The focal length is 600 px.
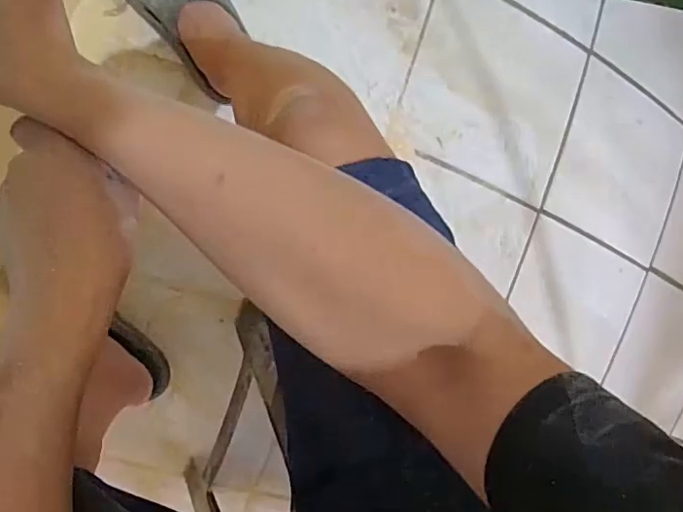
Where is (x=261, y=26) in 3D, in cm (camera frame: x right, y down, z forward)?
(-10.1, -33.3, 81.4)

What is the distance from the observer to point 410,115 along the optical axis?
89.4cm

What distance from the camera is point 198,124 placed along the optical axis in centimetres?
27.9

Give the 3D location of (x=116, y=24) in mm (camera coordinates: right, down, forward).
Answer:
(-299, -340, 763)

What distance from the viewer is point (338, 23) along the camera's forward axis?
0.840 m

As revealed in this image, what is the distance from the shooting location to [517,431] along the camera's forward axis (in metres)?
0.228

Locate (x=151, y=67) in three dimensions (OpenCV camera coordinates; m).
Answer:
(-0.251, -0.271, 0.778)

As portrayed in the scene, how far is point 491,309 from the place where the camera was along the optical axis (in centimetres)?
27.0

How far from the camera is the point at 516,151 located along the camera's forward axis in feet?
3.135

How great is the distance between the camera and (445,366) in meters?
0.265

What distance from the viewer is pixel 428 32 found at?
87.9 cm

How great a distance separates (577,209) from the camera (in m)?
1.006

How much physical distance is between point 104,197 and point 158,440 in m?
0.672
